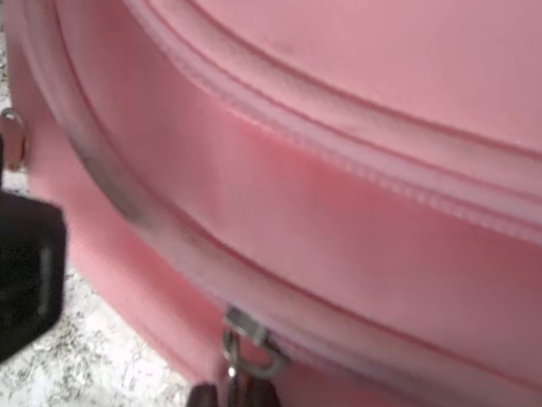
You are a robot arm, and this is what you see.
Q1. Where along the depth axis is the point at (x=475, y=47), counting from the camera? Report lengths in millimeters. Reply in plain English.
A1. The z-distance from the camera to the point at (x=475, y=47) is 70mm.

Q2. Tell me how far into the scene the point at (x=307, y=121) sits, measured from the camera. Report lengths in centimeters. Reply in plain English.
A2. The depth of the point at (x=307, y=121) is 7.6cm.

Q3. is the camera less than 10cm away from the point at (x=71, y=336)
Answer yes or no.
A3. no

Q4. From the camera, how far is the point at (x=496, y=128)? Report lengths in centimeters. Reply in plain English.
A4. The point at (x=496, y=128) appears at a camera distance of 7.2cm.

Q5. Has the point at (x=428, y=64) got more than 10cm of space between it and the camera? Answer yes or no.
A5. no

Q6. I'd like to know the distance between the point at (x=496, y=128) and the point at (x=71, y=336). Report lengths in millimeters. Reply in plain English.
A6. The distance from the point at (x=496, y=128) to the point at (x=71, y=336) is 140mm.

